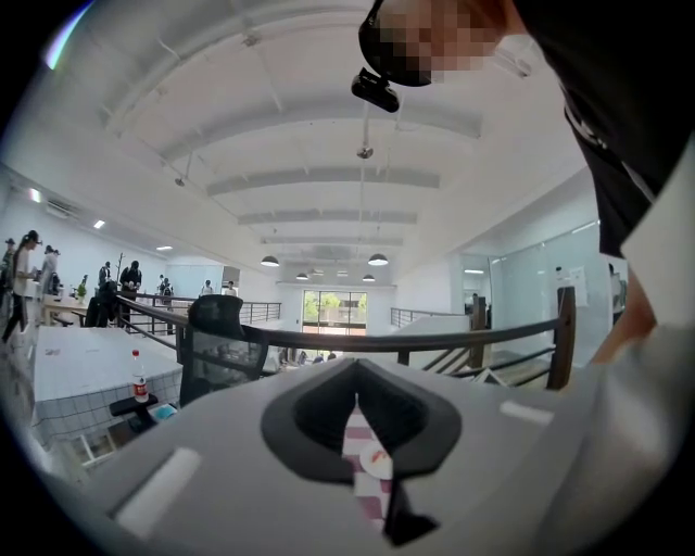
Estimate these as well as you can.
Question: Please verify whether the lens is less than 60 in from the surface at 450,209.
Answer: No

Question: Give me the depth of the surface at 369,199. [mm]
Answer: 3724 mm

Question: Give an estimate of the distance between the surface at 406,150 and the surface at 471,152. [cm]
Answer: 111.1 cm

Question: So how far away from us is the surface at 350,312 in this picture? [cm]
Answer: 594.3 cm

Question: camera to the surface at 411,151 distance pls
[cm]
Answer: 231.0 cm

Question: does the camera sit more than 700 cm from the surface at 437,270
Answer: No

